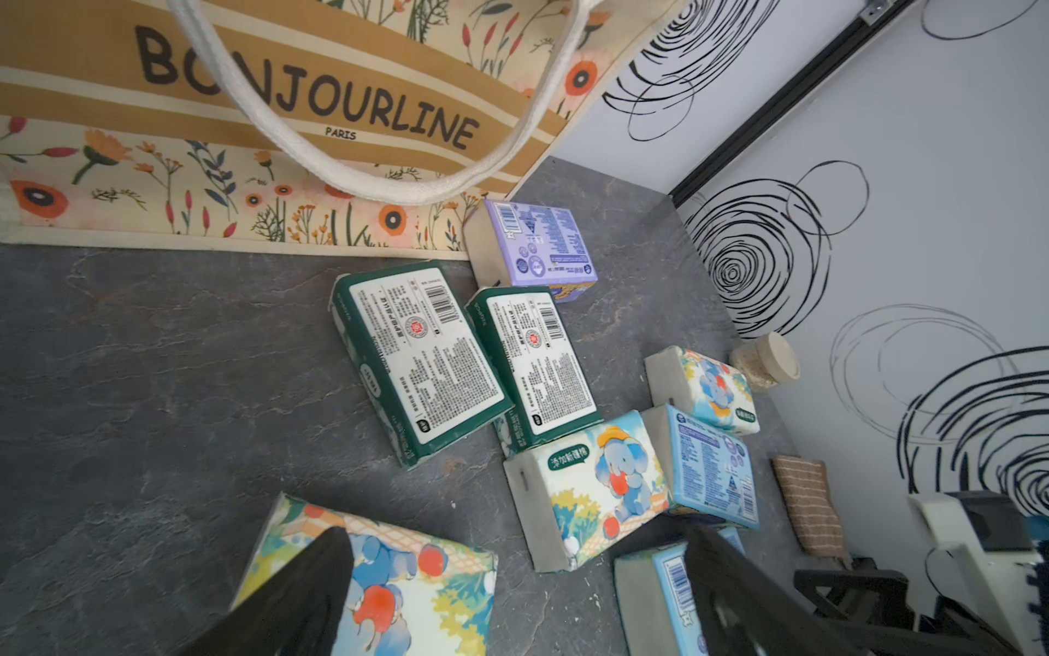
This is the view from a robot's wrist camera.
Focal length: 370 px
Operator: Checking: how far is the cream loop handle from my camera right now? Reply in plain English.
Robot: Approximately 23.2 cm.
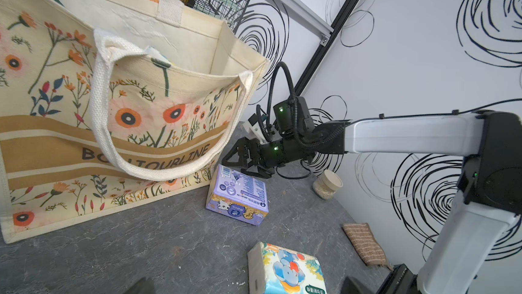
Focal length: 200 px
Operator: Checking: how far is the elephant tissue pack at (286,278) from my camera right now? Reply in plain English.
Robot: Approximately 36.7 cm.
